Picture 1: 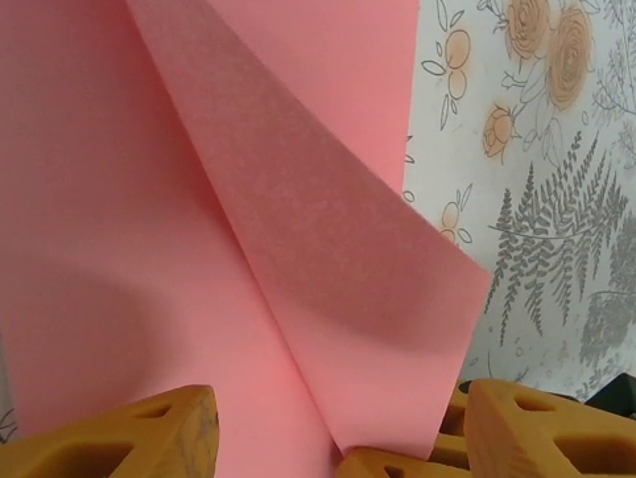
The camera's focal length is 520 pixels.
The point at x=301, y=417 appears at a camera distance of 141 millimetres.
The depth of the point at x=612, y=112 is 248 millimetres.
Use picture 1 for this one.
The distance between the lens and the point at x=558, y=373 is 286 millimetres.
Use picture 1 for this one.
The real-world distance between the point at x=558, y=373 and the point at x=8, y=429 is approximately 273 millimetres.
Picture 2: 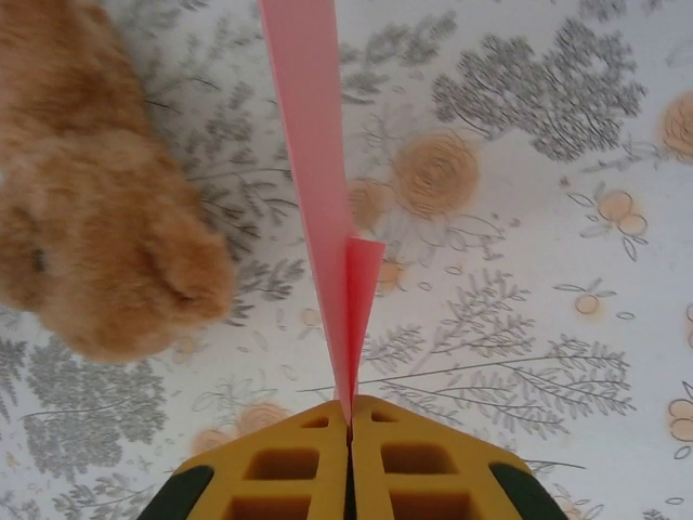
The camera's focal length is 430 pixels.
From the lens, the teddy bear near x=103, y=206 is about 188 millimetres away.
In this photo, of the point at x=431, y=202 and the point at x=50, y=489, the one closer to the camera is the point at x=431, y=202.
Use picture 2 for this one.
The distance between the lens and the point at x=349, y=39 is 223 millimetres.
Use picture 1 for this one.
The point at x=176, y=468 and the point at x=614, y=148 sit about 265 millimetres from each other.
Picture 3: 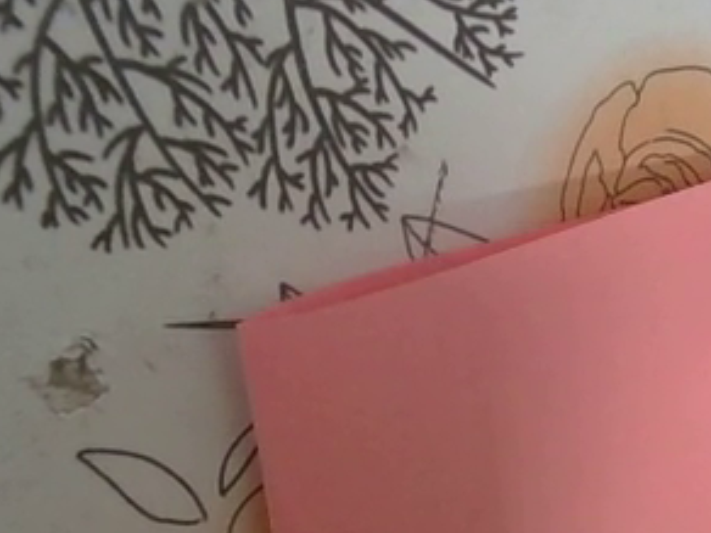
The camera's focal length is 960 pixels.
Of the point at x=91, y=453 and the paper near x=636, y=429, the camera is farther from the paper near x=636, y=429.
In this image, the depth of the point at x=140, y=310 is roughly 65 millimetres.
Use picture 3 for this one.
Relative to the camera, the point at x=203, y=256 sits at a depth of 66 millimetres.
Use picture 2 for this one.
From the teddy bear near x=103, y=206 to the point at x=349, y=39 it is 147 millimetres.
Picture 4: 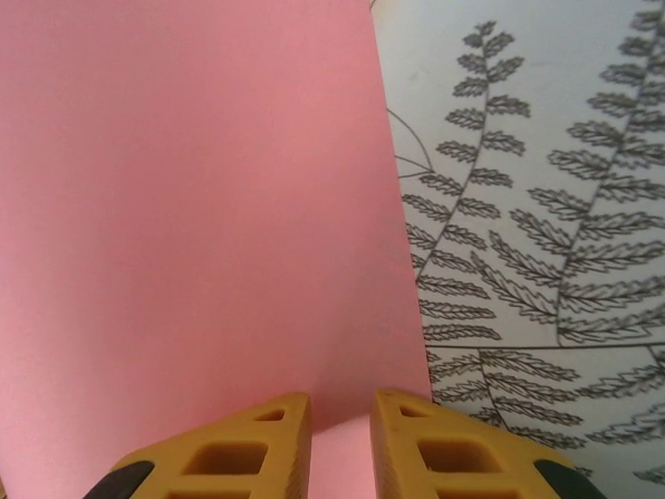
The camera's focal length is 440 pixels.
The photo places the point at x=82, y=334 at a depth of 98 millimetres.
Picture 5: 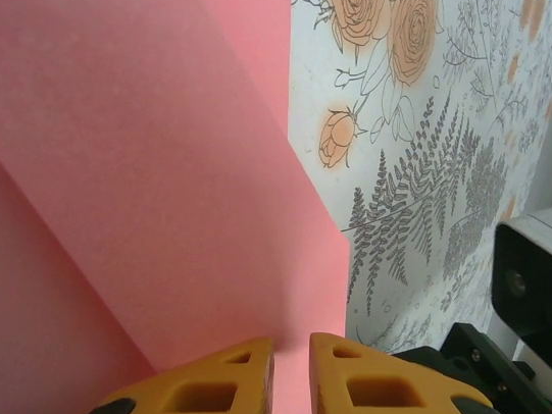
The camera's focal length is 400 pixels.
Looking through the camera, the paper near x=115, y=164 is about 64 millimetres away.
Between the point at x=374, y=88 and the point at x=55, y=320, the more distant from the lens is the point at x=374, y=88.
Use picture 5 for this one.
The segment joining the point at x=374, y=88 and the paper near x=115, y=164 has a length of 94 millimetres.
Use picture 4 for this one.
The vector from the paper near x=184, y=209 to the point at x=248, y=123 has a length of 21 millimetres.
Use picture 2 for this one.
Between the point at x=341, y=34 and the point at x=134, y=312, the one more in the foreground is the point at x=134, y=312.
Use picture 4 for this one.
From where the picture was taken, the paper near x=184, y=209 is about 85 millimetres away.
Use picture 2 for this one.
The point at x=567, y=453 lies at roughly 182 millimetres from the camera.
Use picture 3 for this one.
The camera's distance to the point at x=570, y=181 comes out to 80 millimetres.
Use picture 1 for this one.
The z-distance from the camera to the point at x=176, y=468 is 76 millimetres.
